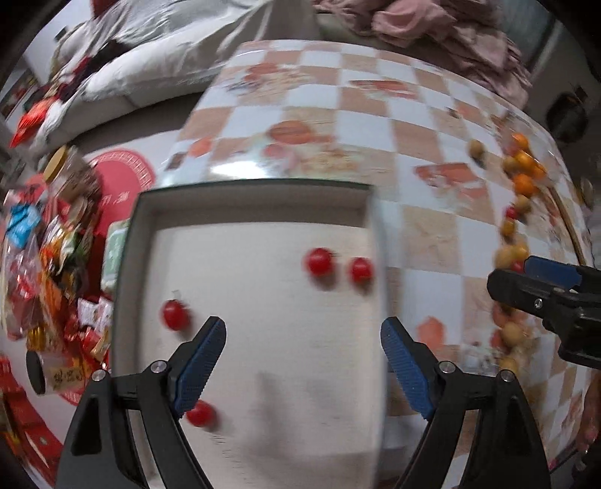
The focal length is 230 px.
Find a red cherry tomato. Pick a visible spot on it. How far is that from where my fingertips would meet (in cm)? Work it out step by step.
Where the fingertips would meet: at (302, 317), depth ≈ 13.1 cm
Red cherry tomato: at (320, 258), depth ≈ 16.6 cm
Ahead = object depth - fingertip depth = 16.6 - 13.1 = 3.5 cm
Right of the fingertips ≈ 1.3 cm
Down from the fingertips ≈ -3.3 cm
Distance = sqrt(ahead^2 + right^2 + down^2) = sqrt(3.5^2 + 1.3^2 + (-3.3)^2) = 5.0 cm
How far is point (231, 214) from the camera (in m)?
0.20
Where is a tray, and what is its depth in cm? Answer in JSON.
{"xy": [295, 388], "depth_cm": 15.5}
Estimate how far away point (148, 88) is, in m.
0.72
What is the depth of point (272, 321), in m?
0.17
